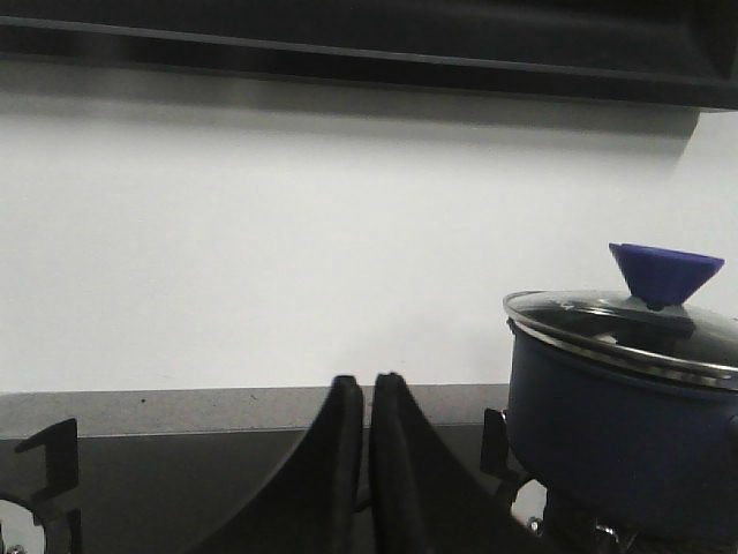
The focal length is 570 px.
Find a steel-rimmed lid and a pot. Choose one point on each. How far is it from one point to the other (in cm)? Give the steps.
Steel-rimmed lid: pixel (641, 331), depth ~ 29.4 cm
Pot: pixel (624, 403), depth ~ 27.5 cm
Gap in the image plane ~ 3.6 cm
Depth gap = 29.4 - 27.5 = 1.9 cm
Total distance = sqrt(gap in the image plane**2 + depth gap**2) = sqrt(3.6**2 + 1.9**2) = 4.1 cm
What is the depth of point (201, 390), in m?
0.57
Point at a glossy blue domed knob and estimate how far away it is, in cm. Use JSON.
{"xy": [660, 276], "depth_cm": 31.1}
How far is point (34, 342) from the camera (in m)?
0.54
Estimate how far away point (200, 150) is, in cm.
52.3
